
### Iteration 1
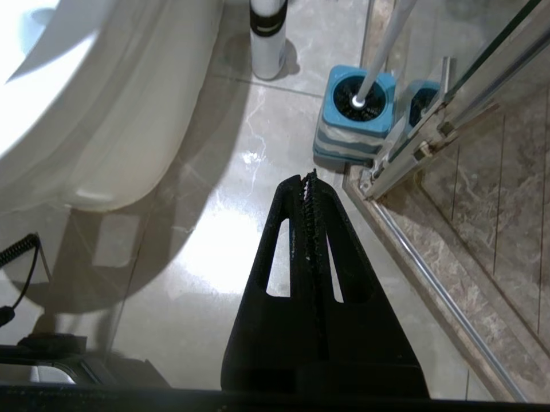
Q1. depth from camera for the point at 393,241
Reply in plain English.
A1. The point at 393,241 lies at roughly 23.9 inches from the camera.

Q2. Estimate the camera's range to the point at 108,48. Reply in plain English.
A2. Along the camera's viewing axis, the point at 108,48 is 12.4 inches out.

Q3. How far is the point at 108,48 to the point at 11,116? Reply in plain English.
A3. A straight line from the point at 108,48 to the point at 11,116 would be 4.0 inches long.


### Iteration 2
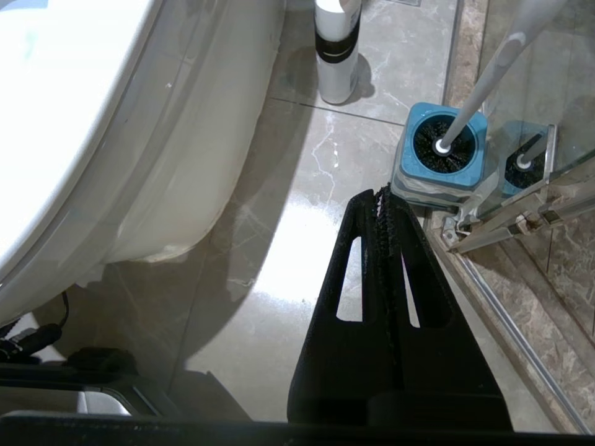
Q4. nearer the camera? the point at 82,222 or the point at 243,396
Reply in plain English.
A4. Between the point at 82,222 and the point at 243,396, the one more in the foreground is the point at 82,222.

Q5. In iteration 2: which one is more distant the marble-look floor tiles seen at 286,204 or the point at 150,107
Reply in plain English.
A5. Comparing how far the marble-look floor tiles seen at 286,204 and the point at 150,107 are from the camera, the farther is the marble-look floor tiles seen at 286,204.


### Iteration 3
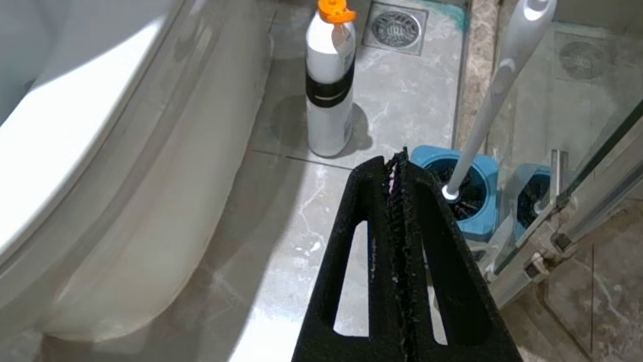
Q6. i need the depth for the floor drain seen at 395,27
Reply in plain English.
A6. The distance from the camera to the floor drain seen at 395,27 comes out to 35.1 inches.

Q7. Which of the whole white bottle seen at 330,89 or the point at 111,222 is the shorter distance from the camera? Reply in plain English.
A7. The nearer to the camera, of the whole white bottle seen at 330,89 and the point at 111,222, is the point at 111,222.

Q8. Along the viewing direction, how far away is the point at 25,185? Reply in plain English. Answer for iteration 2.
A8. The z-distance from the camera to the point at 25,185 is 9.8 inches.

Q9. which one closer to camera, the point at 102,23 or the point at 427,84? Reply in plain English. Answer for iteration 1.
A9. Comparing how far the point at 102,23 and the point at 427,84 are from the camera, the nearer is the point at 102,23.

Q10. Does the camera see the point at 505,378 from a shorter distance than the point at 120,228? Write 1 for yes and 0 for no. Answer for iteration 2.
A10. 0

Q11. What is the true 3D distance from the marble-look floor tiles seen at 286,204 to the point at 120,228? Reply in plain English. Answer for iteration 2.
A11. The distance of the marble-look floor tiles seen at 286,204 from the point at 120,228 is about 11.9 inches.

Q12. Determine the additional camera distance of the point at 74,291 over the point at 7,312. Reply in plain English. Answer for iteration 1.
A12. From the camera, the point at 74,291 is more distant than the point at 7,312 by 4.6 inches.

